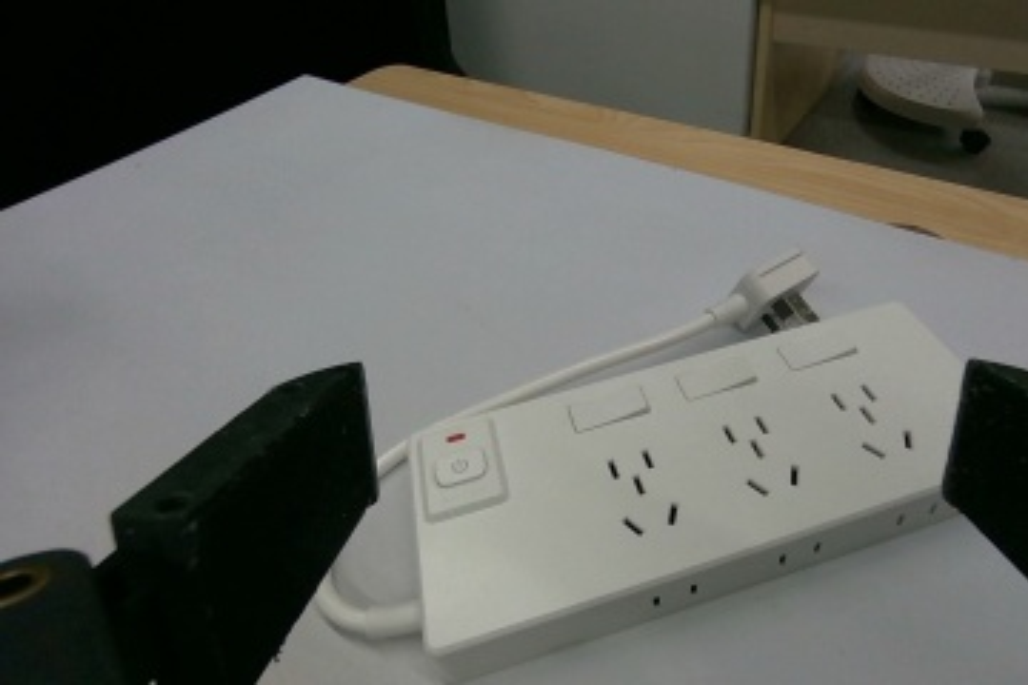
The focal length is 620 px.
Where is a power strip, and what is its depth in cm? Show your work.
Pixel: (638, 492)
Opposite edges: (655, 369), (718, 595)
Size in pixels = sqrt((718 - 655)^2 + (595 - 369)^2) = 235 px
Actual size ≈ 8.6 cm
Depth = focal length * actual size / size in pixels = 620 * 8.6 / 235 = 22.7 cm
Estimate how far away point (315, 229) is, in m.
0.392
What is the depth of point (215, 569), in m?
0.060
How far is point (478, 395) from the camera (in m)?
0.280
